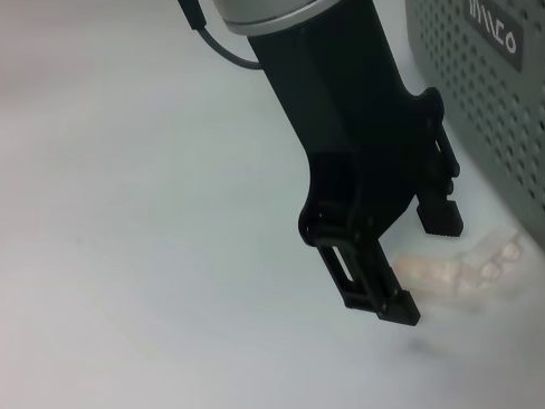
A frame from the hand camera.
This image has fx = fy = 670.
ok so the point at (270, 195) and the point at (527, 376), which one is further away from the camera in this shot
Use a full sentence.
In terms of distance to the camera, between the point at (270, 195) and the point at (527, 376) the larger belongs to the point at (270, 195).
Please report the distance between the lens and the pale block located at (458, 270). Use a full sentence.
The pale block located at (458, 270) is at a depth of 328 millimeters.
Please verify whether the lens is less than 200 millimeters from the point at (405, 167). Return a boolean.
false
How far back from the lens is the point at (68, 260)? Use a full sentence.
From the viewpoint of this photo, the point at (68, 260) is 394 millimeters away.
